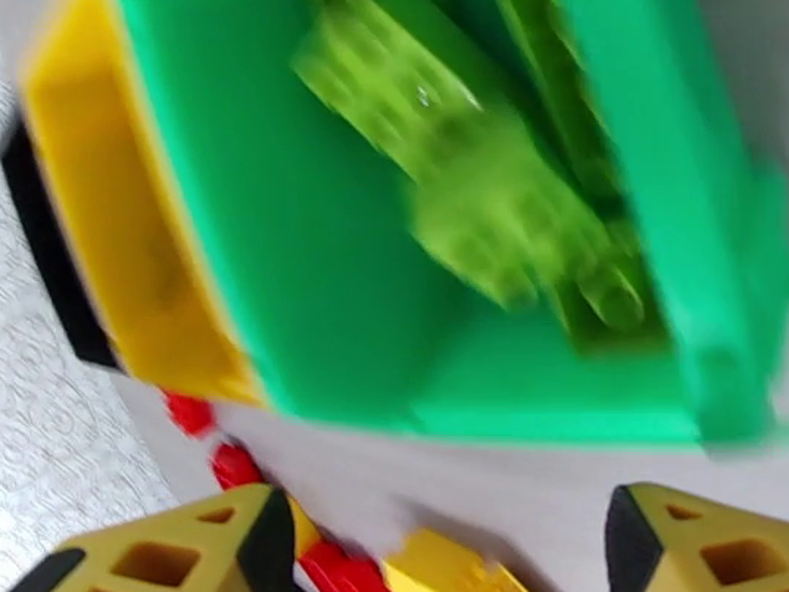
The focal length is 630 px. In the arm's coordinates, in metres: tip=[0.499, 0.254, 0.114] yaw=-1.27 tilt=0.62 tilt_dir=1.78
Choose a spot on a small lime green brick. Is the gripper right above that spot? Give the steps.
Small lime green brick: pixel (387, 59)
Going straight down, the gripper lands at: (639, 318)
Offset right in the image ≈ -0.062 m
Offset up in the image ≈ 0.056 m
Image right, in the arm's axes = (cos(yaw), sin(yaw)) = (cos(-1.27), sin(-1.27)) = (0.296, -0.955)
Image up, in the arm's axes = (-sin(yaw), cos(yaw)) = (0.955, 0.296)
Move = offset right × image right + offset up × image up = -0.062 × (0.296, -0.955) + 0.056 × (0.955, 0.296) = (0.035, 0.076) m
Target = tip + move = (0.499, 0.254) + (0.035, 0.076) = (0.534, 0.330) m
Length of the move = √(0.035² + 0.076²) = 0.084 m
Lined up (within 0.02 m)? 0.084 ≥ 0.02, so no
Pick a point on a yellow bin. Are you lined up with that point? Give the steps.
Yellow bin: pixel (105, 168)
Going straight down, the gripper lands at: (639, 318)
Offset right in the image ≈ -0.211 m
Offset up in the image ≈ 0.007 m
Image right, in the arm's axes = (cos(yaw), sin(yaw)) = (cos(-1.27), sin(-1.27)) = (0.296, -0.955)
Image up, in the arm's axes = (-sin(yaw), cos(yaw)) = (0.955, 0.296)
Move = offset right × image right + offset up × image up = -0.211 × (0.296, -0.955) + 0.007 × (0.955, 0.296) = (-0.056, 0.204) m
Target = tip + move = (0.499, 0.254) + (-0.056, 0.204) = (0.443, 0.458) m
Length of the move = √((-0.056)² + 0.204²) = 0.212 m
Lined up (within 0.02 m)? 0.212 ≥ 0.02, so no
